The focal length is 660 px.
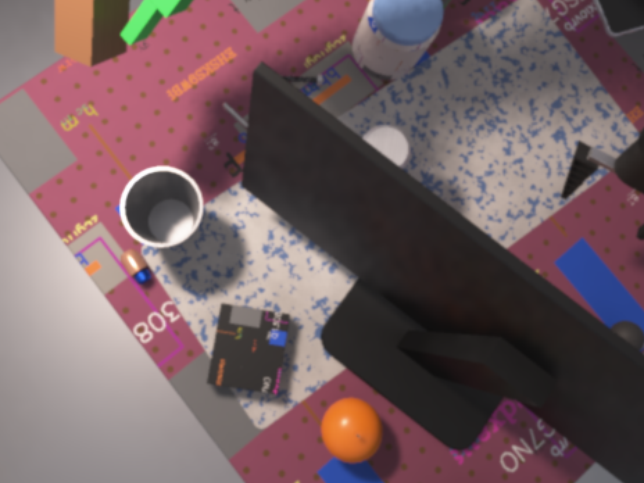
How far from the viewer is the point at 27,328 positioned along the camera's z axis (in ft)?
4.959

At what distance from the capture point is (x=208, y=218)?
0.782 meters

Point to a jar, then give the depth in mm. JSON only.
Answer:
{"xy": [397, 27], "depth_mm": 715}

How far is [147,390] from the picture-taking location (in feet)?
5.038

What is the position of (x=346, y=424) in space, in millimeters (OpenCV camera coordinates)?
(25, 194, 720)

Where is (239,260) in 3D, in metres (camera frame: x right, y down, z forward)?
(-0.099, 0.022, 0.782)

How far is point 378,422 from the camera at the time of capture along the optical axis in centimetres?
73.4

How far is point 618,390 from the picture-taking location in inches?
17.70

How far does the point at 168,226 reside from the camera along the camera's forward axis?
2.526ft

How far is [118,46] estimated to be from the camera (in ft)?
1.805

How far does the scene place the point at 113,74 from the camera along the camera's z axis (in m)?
0.784

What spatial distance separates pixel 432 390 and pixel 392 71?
0.385m
